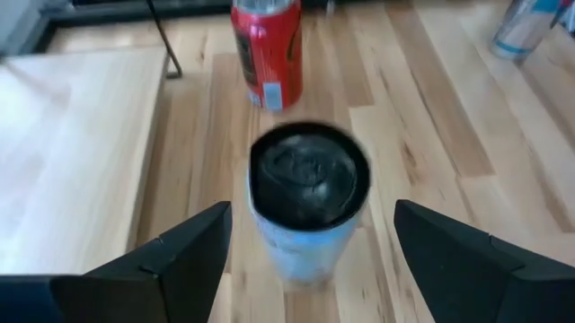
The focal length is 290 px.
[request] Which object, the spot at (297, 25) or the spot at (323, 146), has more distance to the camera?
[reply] The spot at (297, 25)
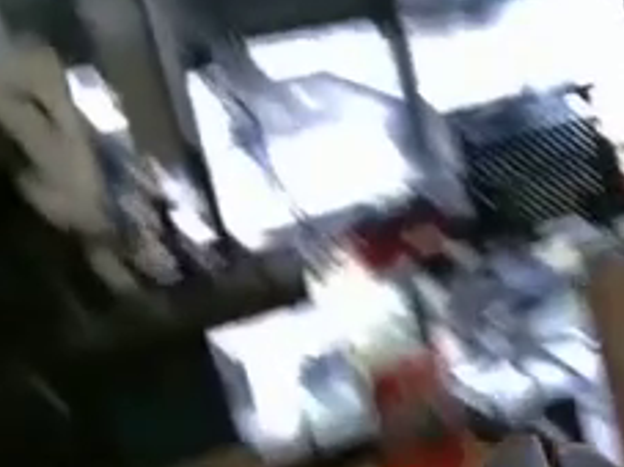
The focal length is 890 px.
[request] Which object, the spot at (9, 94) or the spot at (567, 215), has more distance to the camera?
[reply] The spot at (567, 215)
